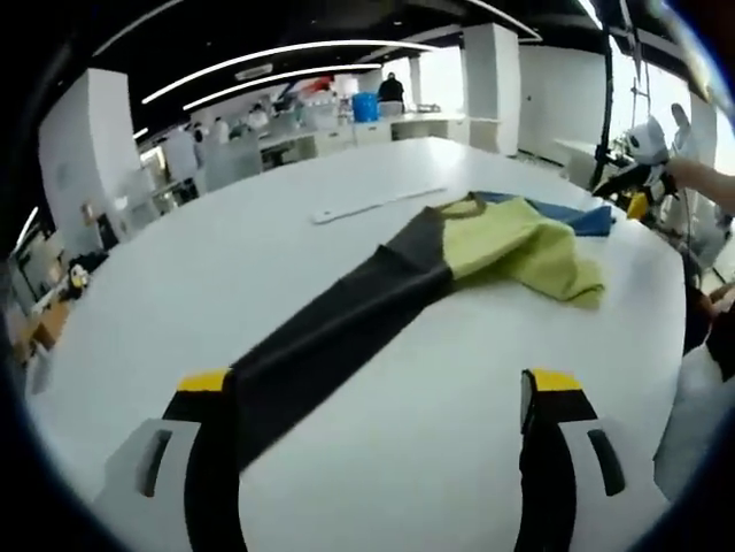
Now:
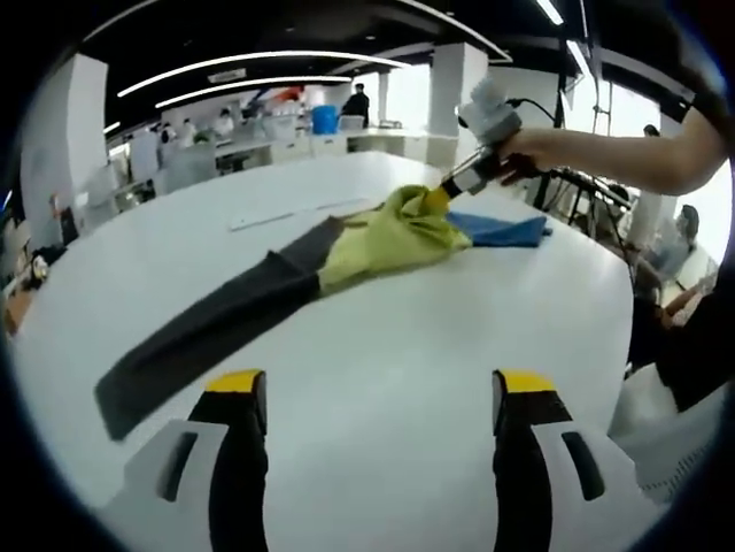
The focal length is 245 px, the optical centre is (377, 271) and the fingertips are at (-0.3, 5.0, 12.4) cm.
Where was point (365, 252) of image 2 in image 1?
[478, 244]
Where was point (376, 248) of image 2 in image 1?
[486, 240]
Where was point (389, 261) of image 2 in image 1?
[503, 254]
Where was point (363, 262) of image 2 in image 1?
[481, 255]
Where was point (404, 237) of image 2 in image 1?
[506, 228]
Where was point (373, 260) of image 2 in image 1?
[489, 252]
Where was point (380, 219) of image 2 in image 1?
[476, 209]
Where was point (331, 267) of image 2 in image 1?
[453, 260]
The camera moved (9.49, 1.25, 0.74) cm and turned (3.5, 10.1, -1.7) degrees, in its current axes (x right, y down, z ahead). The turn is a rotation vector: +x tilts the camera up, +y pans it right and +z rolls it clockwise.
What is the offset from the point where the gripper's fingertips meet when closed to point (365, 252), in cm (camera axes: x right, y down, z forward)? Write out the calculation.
Match in image 1: (478, 244)
Lens distortion: too large to triangulate
Depth ≈ 31.2 cm
Right of the camera = (x - centre x) * depth / focal length = (365 - 377) * 31.2 / 245 = -1.5 cm
Down from the camera = (y - centre y) * depth / focal length = (252 - 271) * 31.2 / 245 = -2.4 cm
From the fingertips = (right, down, depth) - fingertips = (-1.5, -2.4, 31.2) - (-0.3, 5.0, 12.4) = (-1.2, -7.4, 18.8) cm
If I closed now, would that point be between the fingertips? no
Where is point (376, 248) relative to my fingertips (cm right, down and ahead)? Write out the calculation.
Match in image 1: (486, 240)
Lens distortion: too large to triangulate
Depth ≈ 30.6 cm
Right of the camera = (x - centre x) * depth / focal length = (376 - 377) * 30.6 / 245 = -0.1 cm
Down from the camera = (y - centre y) * depth / focal length = (248 - 271) * 30.6 / 245 = -2.9 cm
From the fingertips = (right, down, depth) - fingertips = (-0.1, -2.9, 30.6) - (-0.3, 5.0, 12.4) = (0.2, -7.9, 18.2) cm
If I closed now, would that point be between the fingertips? no
